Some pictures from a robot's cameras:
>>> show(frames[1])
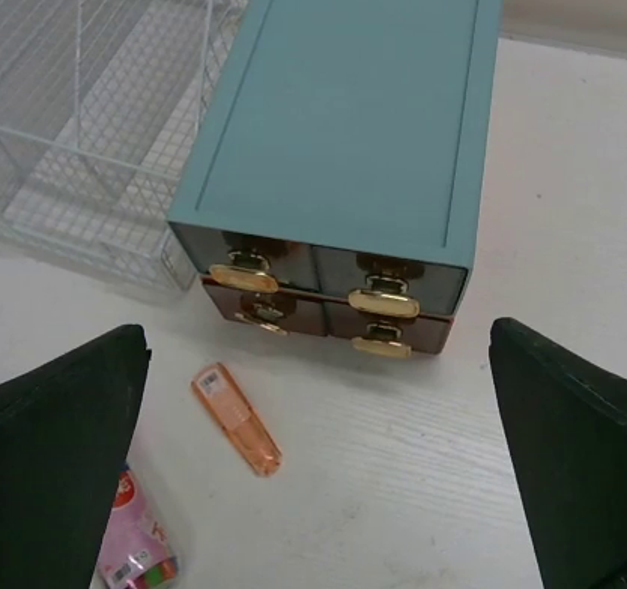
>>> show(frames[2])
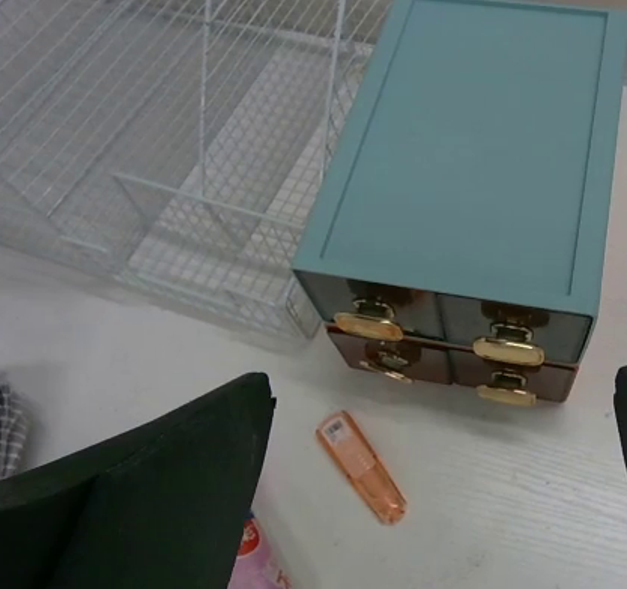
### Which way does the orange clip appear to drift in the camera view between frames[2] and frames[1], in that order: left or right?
left

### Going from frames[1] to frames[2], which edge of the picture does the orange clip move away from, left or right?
left

